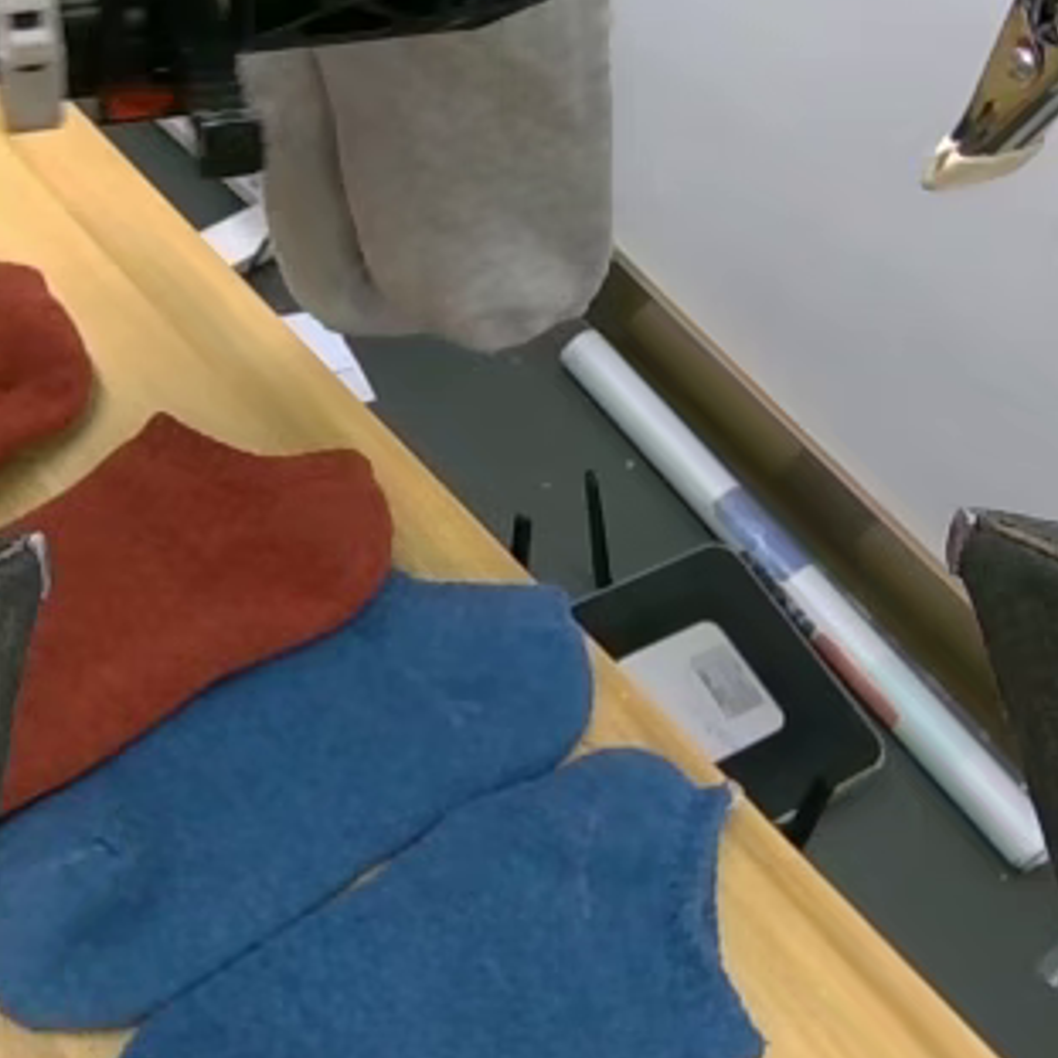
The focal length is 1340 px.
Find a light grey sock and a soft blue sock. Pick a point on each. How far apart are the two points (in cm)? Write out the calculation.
Light grey sock: at (471, 130), depth: about 30.1 cm
Soft blue sock: at (515, 998), depth: about 30.7 cm
Gap in the image plane: about 19.9 cm
Depth gap = 30.7 - 30.1 = 0.6 cm
Straight-line distance = sqrt(gap in the image plane^2 + depth gap^2) = sqrt(19.9^2 + 0.6^2) = 19.9 cm
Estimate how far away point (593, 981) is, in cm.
31.1
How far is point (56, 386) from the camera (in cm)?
40.4
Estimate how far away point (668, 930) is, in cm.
32.0
